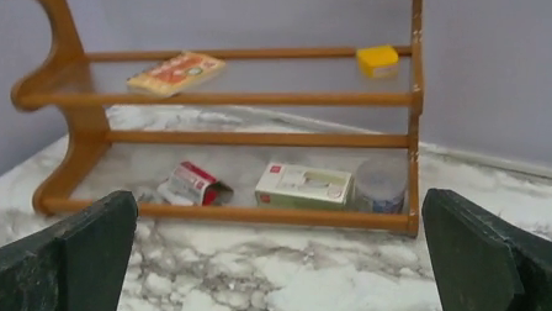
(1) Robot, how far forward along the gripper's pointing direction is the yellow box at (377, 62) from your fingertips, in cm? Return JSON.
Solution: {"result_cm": 33.6}
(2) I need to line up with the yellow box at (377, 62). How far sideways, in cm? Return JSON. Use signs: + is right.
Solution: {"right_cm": 9.8}
